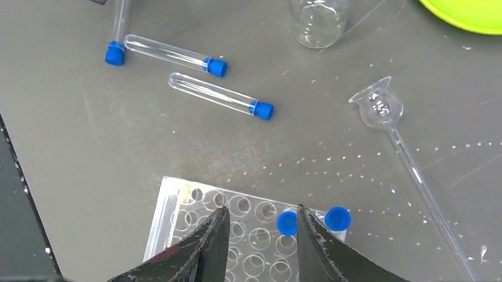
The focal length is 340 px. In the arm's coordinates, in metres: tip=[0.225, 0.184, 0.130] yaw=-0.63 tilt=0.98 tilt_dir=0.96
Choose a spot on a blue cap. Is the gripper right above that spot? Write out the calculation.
Blue cap: at (338, 216)
Where the gripper would land: (269, 213)
Error right in the picture ≈ 0.039 m
Error up in the picture ≈ 0.000 m
Picture right, in the arm's axes = (cos(yaw), sin(yaw)) = (cos(-0.63), sin(-0.63)) = (0.808, -0.589)
Picture up, in the arm's axes = (-sin(yaw), cos(yaw)) = (0.589, 0.808)
Move = error right × picture right + error up × picture up = 0.039 × (0.808, -0.589) + 0.000 × (0.589, 0.808) = (0.032, -0.023) m
Target = tip + move = (0.225, 0.184) + (0.032, -0.023) = (0.257, 0.161) m
Length of the move = √(0.032² + (-0.023)²) = 0.039 m
Lined up (within 0.02 m)? 0.039 ≥ 0.02, so no
